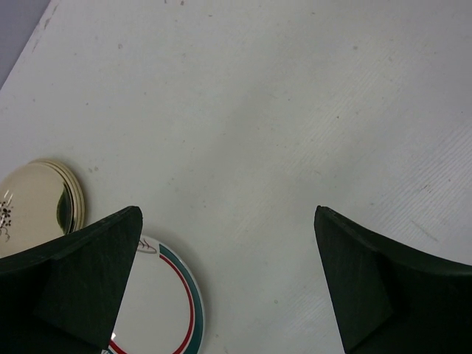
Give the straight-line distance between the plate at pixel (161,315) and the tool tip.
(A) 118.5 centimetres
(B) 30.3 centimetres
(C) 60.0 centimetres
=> (B) 30.3 centimetres
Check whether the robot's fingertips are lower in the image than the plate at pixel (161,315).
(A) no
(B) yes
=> (A) no
